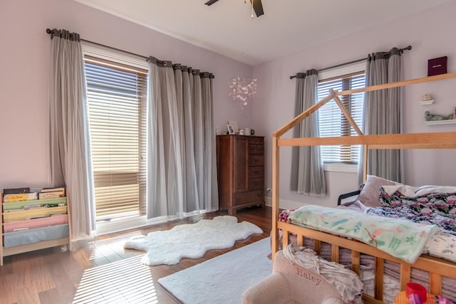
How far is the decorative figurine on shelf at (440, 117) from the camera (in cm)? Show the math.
Edges: (424, 116), (453, 116)
Physical span ≈ 31.4 cm
Apparent span = 453 − 424 = 29 px
Focal length ≈ 250 px
Distance from the camera = focal length × physical span ÷ apparent span = 250 × 31.4 ÷ 29 = 270.7 cm
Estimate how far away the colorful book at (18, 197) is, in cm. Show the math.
Edges: (3, 198), (37, 196)
Physical span ≈ 32.1 cm
Apparent span = √((37 − 3)² + (198 − 196)²) = 34 px
Distance from the camera = focal length × physical span ÷ apparent span = 250 × 32.1 ÷ 34 = 236.0 cm
